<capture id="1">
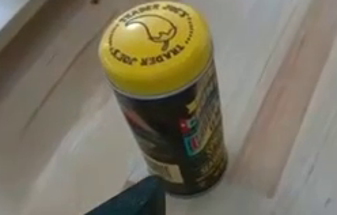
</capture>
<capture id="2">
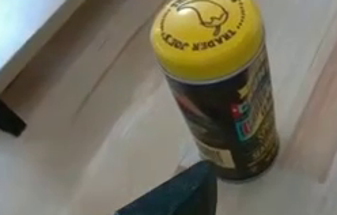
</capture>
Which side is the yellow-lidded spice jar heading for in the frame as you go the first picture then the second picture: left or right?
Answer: right
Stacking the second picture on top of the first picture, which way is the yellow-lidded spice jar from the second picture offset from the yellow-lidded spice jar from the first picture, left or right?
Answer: right
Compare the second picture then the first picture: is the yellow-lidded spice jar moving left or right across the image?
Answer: left
